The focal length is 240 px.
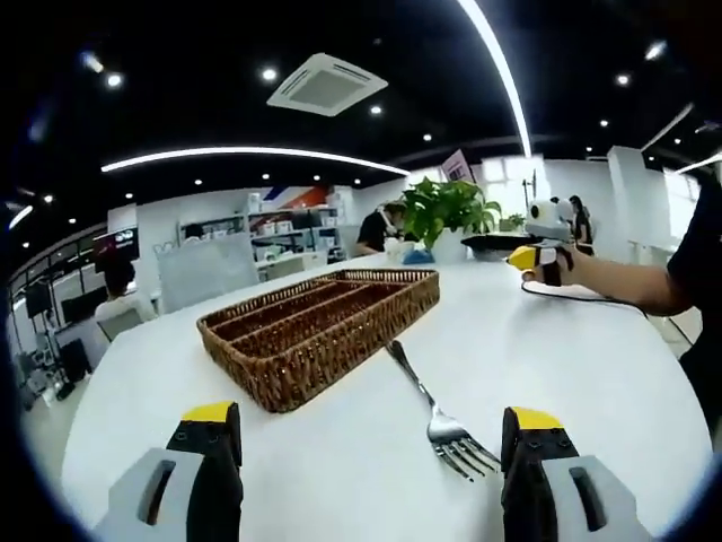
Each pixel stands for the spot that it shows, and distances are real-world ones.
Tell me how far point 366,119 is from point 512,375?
11.661 ft

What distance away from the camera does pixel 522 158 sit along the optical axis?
11.154 ft

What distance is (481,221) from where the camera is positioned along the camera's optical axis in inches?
29.20

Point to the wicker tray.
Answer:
[322,328]

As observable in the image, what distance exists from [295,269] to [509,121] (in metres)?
4.010

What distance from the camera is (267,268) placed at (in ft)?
10.087

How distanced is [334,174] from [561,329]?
17.973 ft

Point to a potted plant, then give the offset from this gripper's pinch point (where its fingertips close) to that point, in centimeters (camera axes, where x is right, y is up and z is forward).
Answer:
(446, 215), offset (23.9, 30.6, 60.3)

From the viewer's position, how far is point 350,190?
5.210 m

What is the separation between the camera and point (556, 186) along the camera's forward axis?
3.120 m

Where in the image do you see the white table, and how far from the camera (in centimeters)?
[564, 339], 21.1 centimeters

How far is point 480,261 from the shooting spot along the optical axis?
2.617ft

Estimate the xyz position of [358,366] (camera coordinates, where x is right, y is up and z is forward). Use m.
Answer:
(-0.017, -0.077, 0.241)

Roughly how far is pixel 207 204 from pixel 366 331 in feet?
15.504

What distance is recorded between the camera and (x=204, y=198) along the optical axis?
335.4cm

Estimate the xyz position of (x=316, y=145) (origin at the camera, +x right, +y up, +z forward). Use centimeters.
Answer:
(-93.9, 241.0, 326.2)

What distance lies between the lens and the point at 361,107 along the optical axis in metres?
2.375

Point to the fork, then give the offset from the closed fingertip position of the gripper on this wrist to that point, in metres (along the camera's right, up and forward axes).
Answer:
(434, 412), offset (0.048, -0.039, 0.034)

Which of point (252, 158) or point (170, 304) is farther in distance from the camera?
point (252, 158)

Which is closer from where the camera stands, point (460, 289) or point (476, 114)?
point (460, 289)

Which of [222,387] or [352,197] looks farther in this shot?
[352,197]
